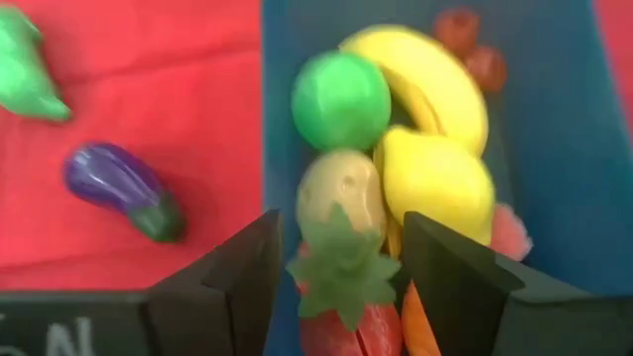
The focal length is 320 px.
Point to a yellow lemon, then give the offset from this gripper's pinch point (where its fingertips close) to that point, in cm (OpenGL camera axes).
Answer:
(434,178), offset (3.9, 1.8, -2.3)

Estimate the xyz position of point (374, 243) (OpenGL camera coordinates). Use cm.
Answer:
(2.2, -2.6, -12.1)

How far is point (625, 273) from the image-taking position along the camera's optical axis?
106mm

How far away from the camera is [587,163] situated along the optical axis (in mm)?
119

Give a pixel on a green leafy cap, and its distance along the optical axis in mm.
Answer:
(345, 296), 111 mm

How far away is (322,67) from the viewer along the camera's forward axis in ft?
0.472

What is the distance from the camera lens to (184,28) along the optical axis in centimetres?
21.5

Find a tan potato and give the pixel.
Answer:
(340,198)

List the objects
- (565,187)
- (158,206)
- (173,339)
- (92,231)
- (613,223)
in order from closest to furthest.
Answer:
(173,339)
(613,223)
(565,187)
(158,206)
(92,231)

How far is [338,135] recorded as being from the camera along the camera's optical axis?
0.491ft

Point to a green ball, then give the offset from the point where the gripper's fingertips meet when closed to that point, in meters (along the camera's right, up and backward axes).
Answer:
(340, 101), offset (0.001, 0.052, -0.034)

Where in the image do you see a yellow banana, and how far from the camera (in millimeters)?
[434,80], 152 millimeters

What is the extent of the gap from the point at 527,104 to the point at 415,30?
0.219 ft

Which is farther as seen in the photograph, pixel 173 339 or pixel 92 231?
pixel 92 231

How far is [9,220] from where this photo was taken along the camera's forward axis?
7.89 inches

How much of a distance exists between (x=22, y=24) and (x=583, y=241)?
1.096 feet

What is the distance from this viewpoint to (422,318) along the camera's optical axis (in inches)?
4.82

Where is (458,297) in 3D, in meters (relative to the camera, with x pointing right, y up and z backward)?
(0.033, -0.028, -0.072)

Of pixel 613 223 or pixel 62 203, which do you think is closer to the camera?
pixel 613 223

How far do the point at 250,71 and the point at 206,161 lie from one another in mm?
63

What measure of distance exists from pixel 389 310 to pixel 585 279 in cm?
7.6

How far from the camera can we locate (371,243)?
0.392 feet
